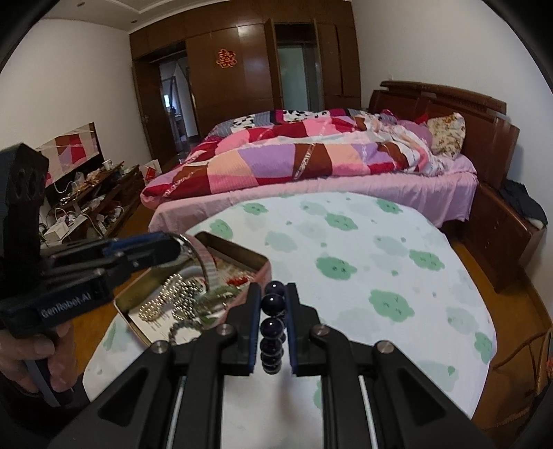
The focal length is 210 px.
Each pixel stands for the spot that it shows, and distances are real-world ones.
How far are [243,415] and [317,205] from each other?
410 mm

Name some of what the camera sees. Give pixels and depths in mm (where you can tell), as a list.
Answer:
- watch (207, 266): 143 mm
- round table (380, 259): 312 mm
- bed (311, 162): 891 mm
- low cluttered cabinet (93, 204): 1318 mm
- open tin box (238, 250): 326 mm
- dark purple bead bracelet (273, 304)

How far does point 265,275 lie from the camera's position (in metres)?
0.28

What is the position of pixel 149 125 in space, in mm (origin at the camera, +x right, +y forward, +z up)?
(-1943, 2667, 1768)

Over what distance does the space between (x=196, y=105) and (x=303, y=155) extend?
2724 mm

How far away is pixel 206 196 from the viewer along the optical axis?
0.89 metres

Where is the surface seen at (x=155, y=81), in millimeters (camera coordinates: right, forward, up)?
(-2033, 2601, 2749)

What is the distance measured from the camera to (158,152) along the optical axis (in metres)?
3.07

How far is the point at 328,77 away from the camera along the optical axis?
7.951 feet

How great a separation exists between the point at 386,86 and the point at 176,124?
3930 millimetres

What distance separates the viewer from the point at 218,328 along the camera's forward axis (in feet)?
0.26

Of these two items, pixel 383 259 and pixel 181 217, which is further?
pixel 181 217

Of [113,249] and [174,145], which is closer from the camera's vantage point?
[113,249]

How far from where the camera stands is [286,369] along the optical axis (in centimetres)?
20.5

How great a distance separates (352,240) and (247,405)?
306mm

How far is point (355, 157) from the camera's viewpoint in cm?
92.4

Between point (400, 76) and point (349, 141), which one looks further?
point (400, 76)

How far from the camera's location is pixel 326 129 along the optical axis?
110.4 centimetres
